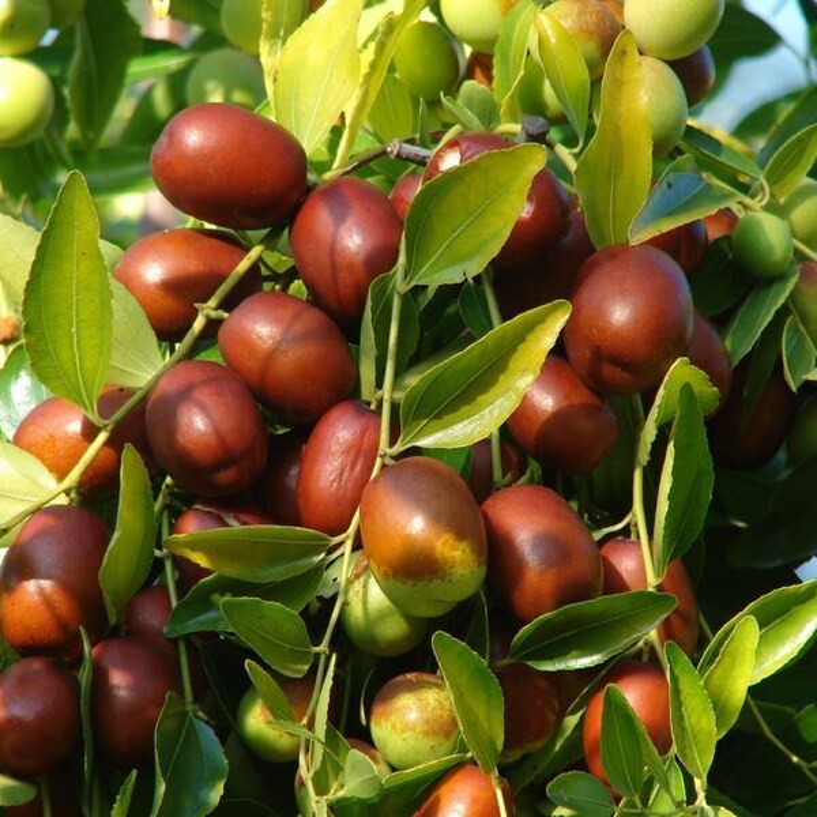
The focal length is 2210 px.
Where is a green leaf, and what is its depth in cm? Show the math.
Position in the image: (70, 301)
Edges: (70, 173), (72, 402)
Size in the image = sqrt((72 - 70)^2 + (402 - 173)^2) = 229 px
Physical size: about 4.3 cm
Depth = focal length * physical size / size in the image = 2210 * 4.3 / 229 = 41.5 cm
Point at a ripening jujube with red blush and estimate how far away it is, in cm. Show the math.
Position in the image: (424, 535)
Edges: (403, 459), (443, 612)
Size in the image = sqrt((443 - 403)^2 + (612 - 459)^2) = 158 px
Physical size: about 2.7 cm
Depth = focal length * physical size / size in the image = 2210 * 2.7 / 158 = 37.8 cm
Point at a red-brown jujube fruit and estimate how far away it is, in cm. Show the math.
Position in the image: (229, 166)
Edges: (155, 143), (305, 191)
Size in the image = sqrt((305 - 155)^2 + (191 - 143)^2) = 157 px
Physical size: about 3.1 cm
Depth = focal length * physical size / size in the image = 2210 * 3.1 / 157 = 43.6 cm
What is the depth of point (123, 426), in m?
0.425
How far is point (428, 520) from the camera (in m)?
0.383
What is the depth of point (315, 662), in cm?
40.9
